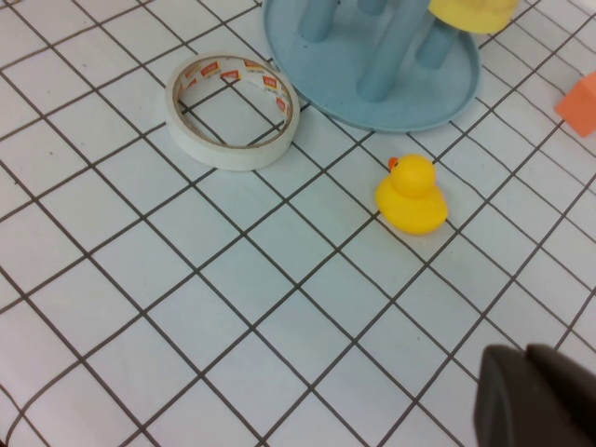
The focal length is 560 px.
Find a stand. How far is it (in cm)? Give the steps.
Position in the image: (409, 106)
Endpoints: (278, 66), (480, 66)
Size in the image = 480 − 278 = 202 px
Actual size ≈ 16.8 cm
Depth = focal length × actual size ÷ size in the image = 560 × 16.8 ÷ 202 = 46.6 cm
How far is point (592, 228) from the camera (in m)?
0.42
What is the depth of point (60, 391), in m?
0.29
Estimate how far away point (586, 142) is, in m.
0.46
